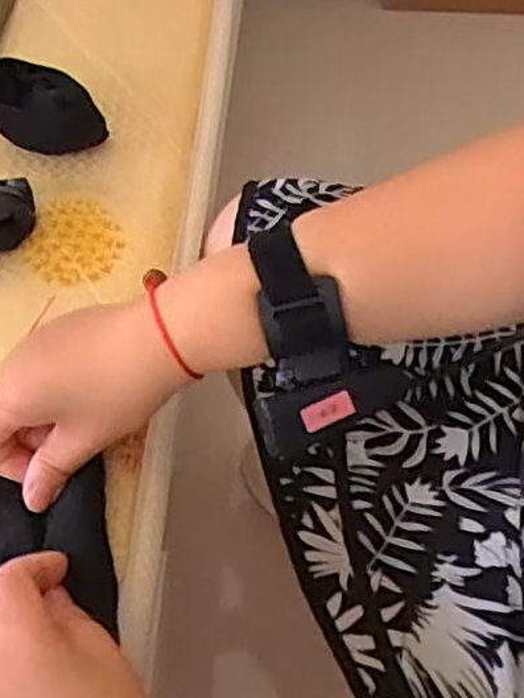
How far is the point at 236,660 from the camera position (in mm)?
1226

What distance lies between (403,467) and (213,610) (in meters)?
0.884

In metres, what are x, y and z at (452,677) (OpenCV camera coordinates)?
(0.098, 0.170, 0.442)

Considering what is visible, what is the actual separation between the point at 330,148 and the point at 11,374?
978mm

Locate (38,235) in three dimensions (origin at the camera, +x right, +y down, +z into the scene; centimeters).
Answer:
(-13.7, -7.0, 48.5)

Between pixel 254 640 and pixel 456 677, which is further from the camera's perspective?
pixel 254 640

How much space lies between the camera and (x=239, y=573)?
125.8 centimetres

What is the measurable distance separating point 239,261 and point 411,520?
0.199m

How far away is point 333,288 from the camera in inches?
13.95

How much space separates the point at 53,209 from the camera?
494 millimetres

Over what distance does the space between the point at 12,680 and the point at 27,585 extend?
0.044m

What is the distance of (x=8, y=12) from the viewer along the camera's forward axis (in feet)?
1.826

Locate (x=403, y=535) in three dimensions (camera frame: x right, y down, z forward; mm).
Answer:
(79, 105, 477)

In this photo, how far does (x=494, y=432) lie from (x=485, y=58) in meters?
0.849

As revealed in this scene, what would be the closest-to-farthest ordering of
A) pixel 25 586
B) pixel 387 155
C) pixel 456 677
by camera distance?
1. pixel 25 586
2. pixel 456 677
3. pixel 387 155

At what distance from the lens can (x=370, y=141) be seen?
49.24 inches

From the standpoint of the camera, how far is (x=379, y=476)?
47.5 cm

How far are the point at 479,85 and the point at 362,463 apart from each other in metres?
0.874

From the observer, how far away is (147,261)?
0.486 m

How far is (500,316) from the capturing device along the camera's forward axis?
14.66 inches

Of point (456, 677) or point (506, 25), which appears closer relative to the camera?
point (456, 677)

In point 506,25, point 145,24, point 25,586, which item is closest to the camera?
point 25,586

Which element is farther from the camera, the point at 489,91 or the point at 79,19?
the point at 489,91
